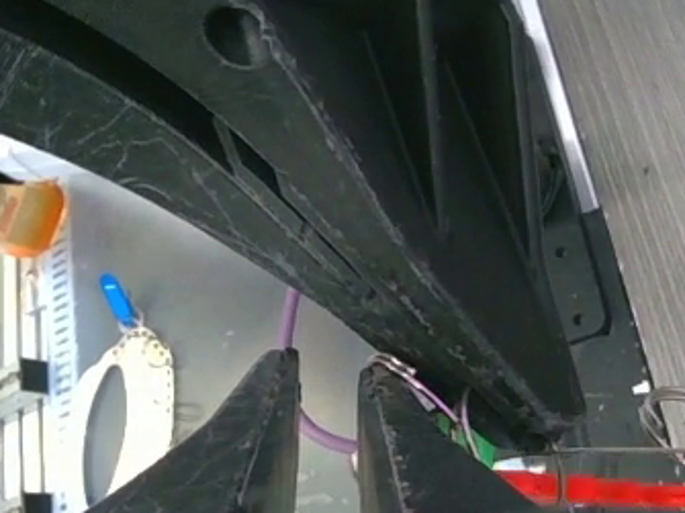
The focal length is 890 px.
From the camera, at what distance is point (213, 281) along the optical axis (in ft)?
2.185

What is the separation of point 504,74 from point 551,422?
63 millimetres

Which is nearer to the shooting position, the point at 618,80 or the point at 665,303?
the point at 665,303

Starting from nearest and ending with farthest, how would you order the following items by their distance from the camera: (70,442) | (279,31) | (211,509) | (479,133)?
(211,509)
(279,31)
(479,133)
(70,442)

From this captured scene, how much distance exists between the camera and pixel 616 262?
0.478 m

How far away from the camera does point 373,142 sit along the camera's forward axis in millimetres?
135

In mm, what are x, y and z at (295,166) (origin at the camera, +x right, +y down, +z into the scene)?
(-7, -13, 129)

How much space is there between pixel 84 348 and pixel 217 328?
0.155 meters

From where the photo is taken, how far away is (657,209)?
47.0cm

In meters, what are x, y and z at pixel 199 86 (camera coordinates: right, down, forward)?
(-0.020, -0.024, 0.126)

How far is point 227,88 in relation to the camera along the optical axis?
0.125m

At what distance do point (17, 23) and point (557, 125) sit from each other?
1.421 ft

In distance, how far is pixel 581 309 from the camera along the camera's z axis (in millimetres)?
480

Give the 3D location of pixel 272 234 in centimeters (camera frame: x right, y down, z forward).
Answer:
(-1.1, -0.3, 13.9)

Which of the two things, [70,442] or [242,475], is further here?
[70,442]

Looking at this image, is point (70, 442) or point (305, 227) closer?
point (305, 227)

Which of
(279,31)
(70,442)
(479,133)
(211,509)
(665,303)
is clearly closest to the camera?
(211,509)

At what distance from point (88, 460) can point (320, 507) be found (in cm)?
23.9

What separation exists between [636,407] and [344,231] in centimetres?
36.3

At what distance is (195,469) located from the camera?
0.307 feet

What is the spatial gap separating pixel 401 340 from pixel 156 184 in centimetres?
4.6

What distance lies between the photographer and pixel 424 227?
13.6 centimetres

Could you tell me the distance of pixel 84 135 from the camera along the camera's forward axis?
0.446 ft
